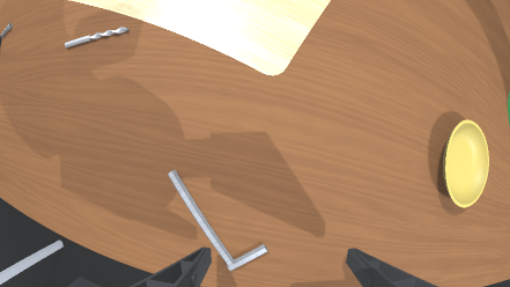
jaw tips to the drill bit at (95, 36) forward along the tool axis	0.8 cm.
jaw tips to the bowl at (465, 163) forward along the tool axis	3.2 cm.
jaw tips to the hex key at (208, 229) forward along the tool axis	1.4 cm.
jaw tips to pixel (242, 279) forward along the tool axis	2.2 cm.
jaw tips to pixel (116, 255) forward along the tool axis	1.4 cm.
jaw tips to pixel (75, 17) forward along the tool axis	0.9 cm.
